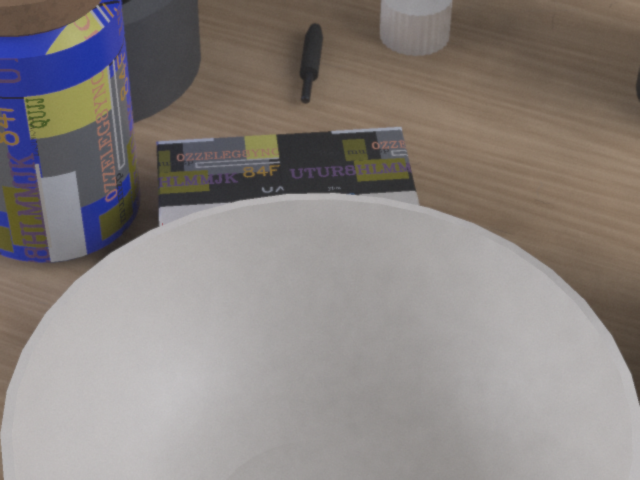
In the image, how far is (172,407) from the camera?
45.8 cm

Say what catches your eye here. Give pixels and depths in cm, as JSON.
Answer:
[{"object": "cap", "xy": [415, 25], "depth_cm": 61.1}]

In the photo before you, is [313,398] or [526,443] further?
[313,398]

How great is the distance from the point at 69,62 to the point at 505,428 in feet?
0.595

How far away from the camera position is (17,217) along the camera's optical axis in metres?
0.504

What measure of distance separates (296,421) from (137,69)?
176 millimetres

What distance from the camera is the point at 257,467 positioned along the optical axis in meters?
0.455

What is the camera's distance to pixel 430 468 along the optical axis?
17.87 inches

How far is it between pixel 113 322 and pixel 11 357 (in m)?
0.065

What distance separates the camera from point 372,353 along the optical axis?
47.3 cm

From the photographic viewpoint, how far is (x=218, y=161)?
52.5 cm

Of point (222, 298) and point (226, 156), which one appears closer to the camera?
point (222, 298)

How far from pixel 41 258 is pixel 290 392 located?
11.0 cm

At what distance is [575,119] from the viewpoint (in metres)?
0.591

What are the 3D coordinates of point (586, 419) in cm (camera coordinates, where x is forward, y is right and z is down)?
(42.4, 7.8, 5.3)

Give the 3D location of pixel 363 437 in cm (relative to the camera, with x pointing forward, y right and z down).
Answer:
(46.3, 1.4, 6.3)

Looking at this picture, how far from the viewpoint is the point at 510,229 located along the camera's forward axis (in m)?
0.543

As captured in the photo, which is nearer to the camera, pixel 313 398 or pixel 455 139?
pixel 313 398
